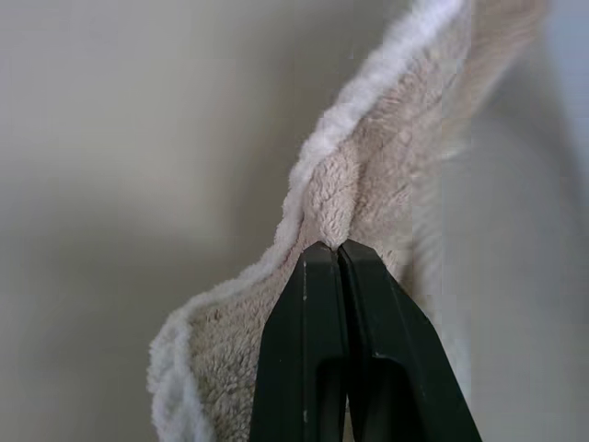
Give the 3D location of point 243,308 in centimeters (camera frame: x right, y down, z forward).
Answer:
(-1.3, 2.1, 9.1)

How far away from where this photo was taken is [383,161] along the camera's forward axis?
0.341ft

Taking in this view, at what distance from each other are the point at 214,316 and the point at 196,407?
2.1 centimetres

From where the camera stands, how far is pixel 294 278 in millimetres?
75

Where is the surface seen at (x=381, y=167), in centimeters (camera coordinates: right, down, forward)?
(2.4, -1.6, 10.4)

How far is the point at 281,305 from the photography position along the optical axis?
70 mm

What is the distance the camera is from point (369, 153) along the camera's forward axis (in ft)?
0.343

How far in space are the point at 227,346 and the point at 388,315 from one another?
36 millimetres

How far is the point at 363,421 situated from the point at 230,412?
0.084 feet

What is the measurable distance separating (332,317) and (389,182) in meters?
0.052

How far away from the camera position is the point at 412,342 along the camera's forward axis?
0.062m

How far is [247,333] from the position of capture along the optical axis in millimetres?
83

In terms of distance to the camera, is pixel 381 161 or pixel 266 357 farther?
pixel 381 161

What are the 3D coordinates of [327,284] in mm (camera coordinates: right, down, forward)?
(6, 12, 72)

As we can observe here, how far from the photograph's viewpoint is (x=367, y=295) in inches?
2.75

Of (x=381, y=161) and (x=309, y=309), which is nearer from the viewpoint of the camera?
(x=309, y=309)

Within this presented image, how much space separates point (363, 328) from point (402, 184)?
5.4cm

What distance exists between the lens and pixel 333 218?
0.095 meters

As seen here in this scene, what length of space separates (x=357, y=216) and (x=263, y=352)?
0.054 m

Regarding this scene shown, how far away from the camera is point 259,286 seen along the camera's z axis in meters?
0.097
